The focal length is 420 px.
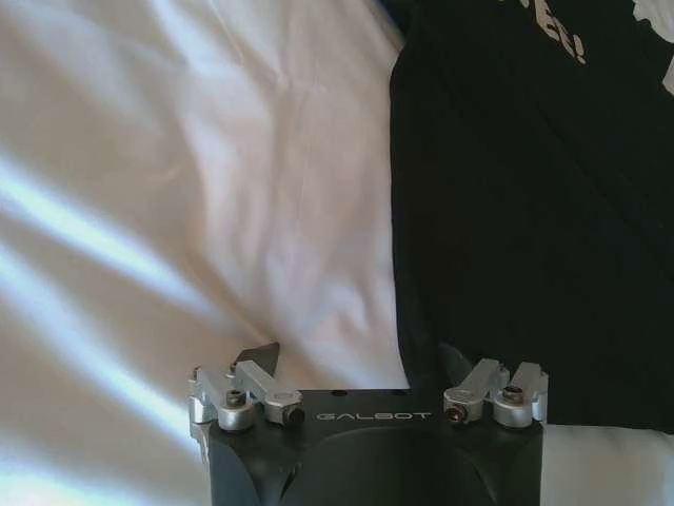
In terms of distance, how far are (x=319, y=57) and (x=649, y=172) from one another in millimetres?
400

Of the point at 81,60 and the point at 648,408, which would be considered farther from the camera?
the point at 648,408

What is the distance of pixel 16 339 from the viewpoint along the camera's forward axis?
155 mm

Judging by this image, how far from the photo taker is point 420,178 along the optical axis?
0.270m

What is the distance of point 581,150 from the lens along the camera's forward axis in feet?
1.286

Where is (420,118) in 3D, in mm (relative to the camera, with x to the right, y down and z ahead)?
(57, -97, 287)

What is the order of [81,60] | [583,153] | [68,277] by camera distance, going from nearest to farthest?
[68,277] < [81,60] < [583,153]

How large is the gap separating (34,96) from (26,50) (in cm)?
2.6

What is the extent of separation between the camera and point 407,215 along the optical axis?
25.6cm

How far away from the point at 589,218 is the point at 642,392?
5.54 inches

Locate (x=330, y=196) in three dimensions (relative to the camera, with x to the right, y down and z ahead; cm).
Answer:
(-0.5, -3.5, 23.7)

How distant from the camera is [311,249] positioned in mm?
222

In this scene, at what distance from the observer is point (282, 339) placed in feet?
0.662

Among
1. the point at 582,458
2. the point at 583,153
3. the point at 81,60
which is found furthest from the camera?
the point at 583,153

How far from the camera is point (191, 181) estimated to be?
0.206 m

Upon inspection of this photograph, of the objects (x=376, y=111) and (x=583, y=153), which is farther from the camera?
(x=583, y=153)

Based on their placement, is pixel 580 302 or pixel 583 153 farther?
pixel 583 153

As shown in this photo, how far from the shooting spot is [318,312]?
8.41 inches

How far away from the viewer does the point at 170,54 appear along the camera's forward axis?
22.7cm

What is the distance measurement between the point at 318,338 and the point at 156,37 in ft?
0.613

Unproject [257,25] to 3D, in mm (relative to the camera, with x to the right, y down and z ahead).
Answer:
(-50, -144, 256)

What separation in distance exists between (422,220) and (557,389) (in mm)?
138

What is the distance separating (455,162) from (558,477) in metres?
0.209
